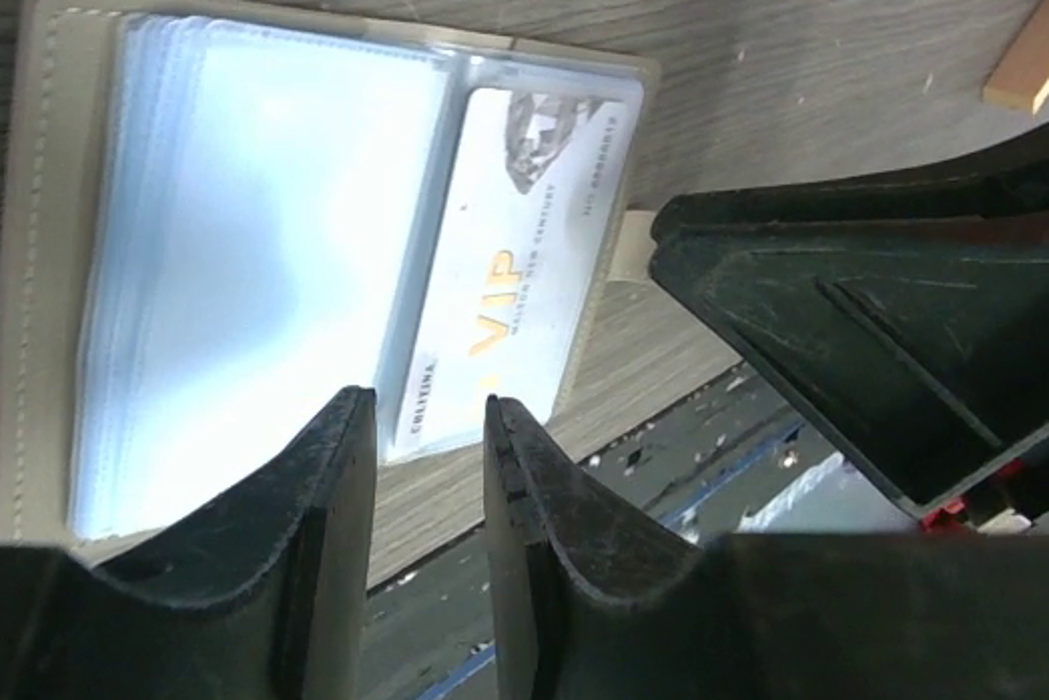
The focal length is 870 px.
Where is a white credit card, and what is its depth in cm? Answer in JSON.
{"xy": [542, 147], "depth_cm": 19.4}
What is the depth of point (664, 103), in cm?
23.6
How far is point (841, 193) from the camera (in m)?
0.201
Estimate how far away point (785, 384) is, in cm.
19.4
